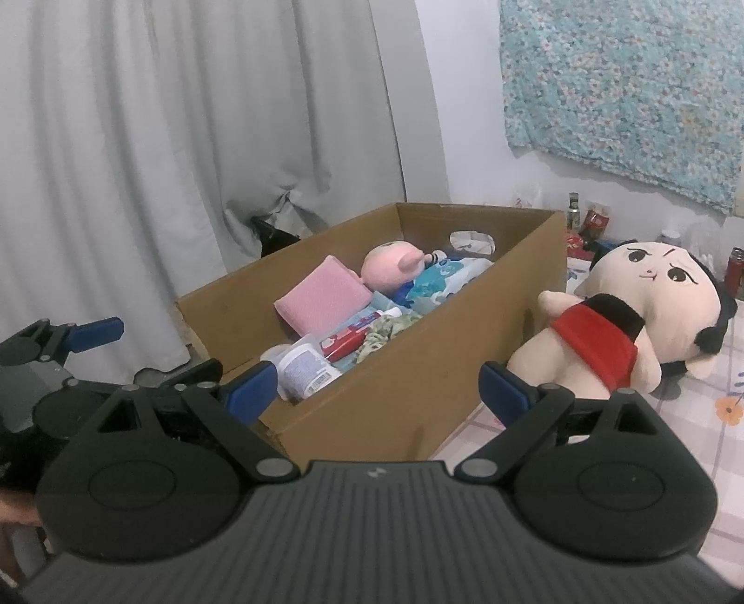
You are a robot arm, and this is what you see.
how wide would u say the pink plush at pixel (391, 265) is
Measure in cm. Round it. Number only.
9
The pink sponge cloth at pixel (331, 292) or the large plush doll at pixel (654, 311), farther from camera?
pink sponge cloth
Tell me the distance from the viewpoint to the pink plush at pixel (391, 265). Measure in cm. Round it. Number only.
46
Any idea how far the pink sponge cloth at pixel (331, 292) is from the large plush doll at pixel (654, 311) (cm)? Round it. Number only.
37
